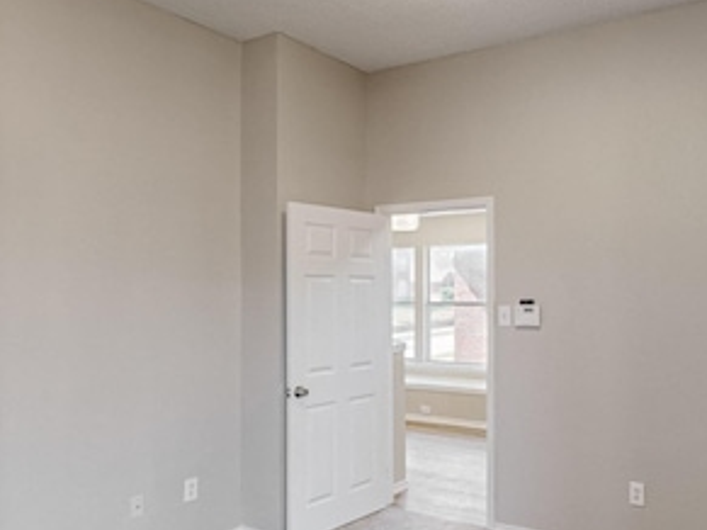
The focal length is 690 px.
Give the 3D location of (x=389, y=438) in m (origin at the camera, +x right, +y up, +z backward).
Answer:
(0.26, -1.16, -4.54)

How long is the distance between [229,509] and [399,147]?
8.01 feet

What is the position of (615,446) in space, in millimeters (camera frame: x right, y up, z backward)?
(1412, -971, -3552)

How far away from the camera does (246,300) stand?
13.3ft

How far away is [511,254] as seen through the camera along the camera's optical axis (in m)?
3.98

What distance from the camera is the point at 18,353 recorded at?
3.03 m

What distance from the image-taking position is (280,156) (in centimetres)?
398

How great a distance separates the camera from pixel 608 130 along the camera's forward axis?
3658mm

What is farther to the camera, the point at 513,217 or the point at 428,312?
the point at 428,312

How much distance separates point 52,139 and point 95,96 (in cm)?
33

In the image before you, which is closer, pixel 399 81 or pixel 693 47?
pixel 693 47

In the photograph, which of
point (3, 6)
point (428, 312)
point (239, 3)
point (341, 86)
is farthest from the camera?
point (428, 312)

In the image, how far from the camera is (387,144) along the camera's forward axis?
14.9ft

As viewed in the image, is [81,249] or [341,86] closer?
[81,249]

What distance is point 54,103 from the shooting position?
3.22 meters

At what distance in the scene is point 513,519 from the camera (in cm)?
391

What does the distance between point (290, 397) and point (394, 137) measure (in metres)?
1.81

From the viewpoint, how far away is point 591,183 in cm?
370

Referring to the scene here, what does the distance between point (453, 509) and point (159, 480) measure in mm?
1909

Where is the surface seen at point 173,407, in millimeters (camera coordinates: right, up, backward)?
(-926, -750, -3675)

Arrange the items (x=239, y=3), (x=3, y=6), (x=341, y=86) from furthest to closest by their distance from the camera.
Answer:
1. (x=341, y=86)
2. (x=239, y=3)
3. (x=3, y=6)

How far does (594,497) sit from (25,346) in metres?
2.91

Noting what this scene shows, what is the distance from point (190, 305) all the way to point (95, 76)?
122 centimetres
